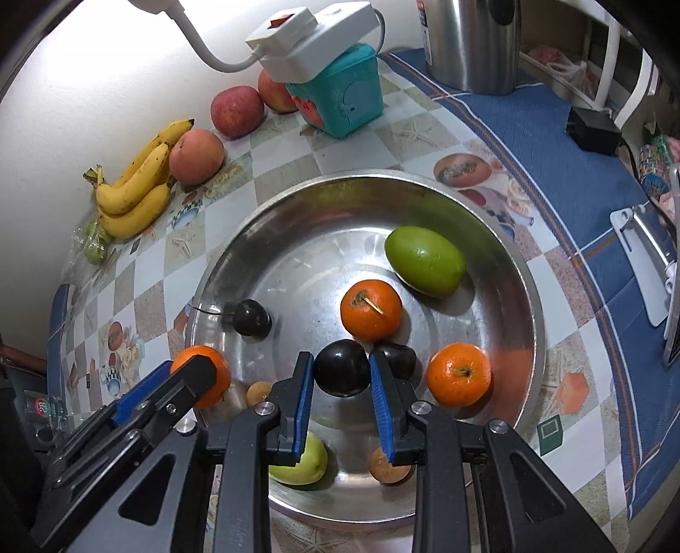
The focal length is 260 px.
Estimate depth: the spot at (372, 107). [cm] 22 cm
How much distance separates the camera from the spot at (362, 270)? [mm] 187 mm
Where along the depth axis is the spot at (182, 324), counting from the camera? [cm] 22 cm
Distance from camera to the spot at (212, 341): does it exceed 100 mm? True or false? True
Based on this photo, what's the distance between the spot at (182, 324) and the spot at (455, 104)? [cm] 37 cm
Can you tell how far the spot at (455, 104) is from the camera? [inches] 8 in
